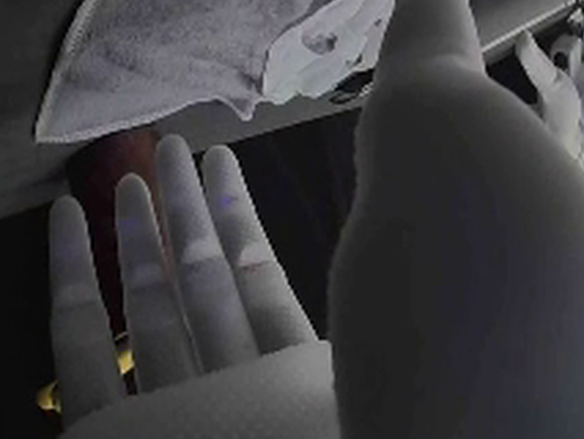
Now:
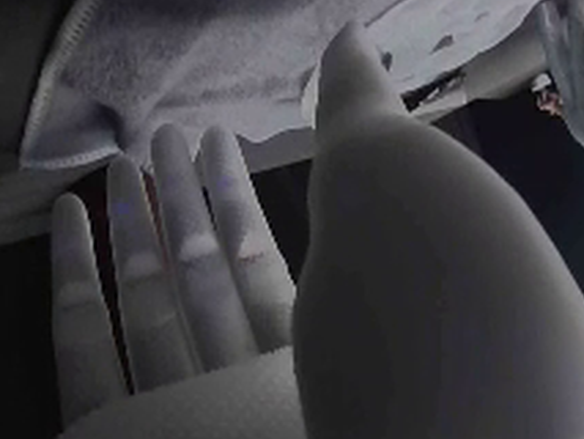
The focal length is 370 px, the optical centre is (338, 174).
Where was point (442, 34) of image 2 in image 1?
[374, 17]
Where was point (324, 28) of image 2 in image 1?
[268, 17]
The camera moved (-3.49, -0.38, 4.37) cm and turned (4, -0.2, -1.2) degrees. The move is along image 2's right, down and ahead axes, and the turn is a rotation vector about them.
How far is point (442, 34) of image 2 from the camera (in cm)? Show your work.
Match in image 1: (374, 17)
Lens distortion: too large to triangulate
Estimated depth: about 24.7 cm
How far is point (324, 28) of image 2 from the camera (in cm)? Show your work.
Match in image 1: (268, 17)
Lens distortion: too large to triangulate
Estimated depth: about 16.9 cm
